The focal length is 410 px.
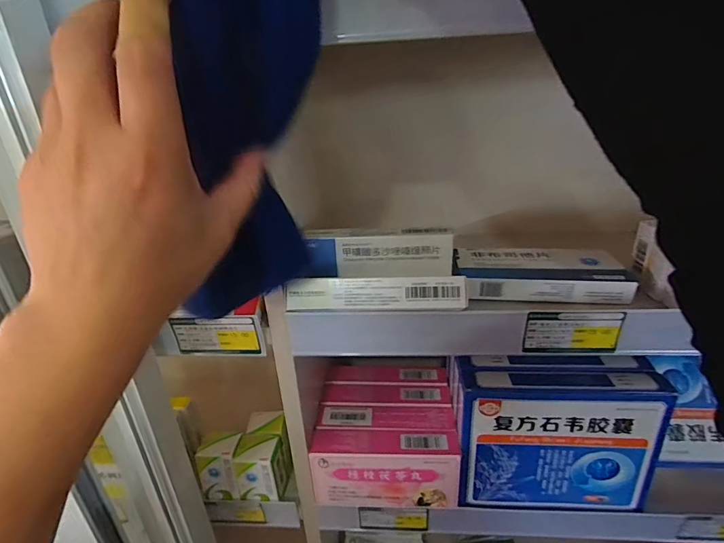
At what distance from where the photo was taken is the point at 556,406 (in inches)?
14.29

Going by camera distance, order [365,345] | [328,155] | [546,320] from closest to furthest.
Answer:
1. [546,320]
2. [365,345]
3. [328,155]

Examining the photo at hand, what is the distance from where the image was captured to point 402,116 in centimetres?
44.0

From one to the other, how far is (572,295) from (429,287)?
13.6 cm

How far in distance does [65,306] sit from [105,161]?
64 mm

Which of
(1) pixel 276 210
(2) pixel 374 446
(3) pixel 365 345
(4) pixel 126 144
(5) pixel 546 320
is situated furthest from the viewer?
(2) pixel 374 446

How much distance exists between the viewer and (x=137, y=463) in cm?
34.7

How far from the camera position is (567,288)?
0.337 metres

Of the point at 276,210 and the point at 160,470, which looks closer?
the point at 276,210

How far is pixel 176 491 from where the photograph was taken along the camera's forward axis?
36.2cm

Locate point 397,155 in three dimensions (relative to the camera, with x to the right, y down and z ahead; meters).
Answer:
(0.041, -0.132, 0.470)

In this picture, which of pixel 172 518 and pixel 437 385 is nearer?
pixel 172 518

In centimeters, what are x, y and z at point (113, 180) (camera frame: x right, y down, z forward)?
(-10.0, -3.7, 16.7)

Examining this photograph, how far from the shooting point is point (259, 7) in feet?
0.634

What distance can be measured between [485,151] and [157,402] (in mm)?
386

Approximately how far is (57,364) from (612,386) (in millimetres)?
396

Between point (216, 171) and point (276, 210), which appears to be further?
point (276, 210)

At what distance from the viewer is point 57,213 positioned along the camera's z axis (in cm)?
17.3

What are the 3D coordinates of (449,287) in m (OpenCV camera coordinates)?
(0.061, 0.011, 0.285)

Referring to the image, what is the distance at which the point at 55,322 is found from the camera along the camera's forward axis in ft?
0.576

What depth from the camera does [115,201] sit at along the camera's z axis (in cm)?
16.9

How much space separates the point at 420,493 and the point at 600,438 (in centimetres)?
17.3

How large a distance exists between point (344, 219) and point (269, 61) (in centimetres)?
28.9
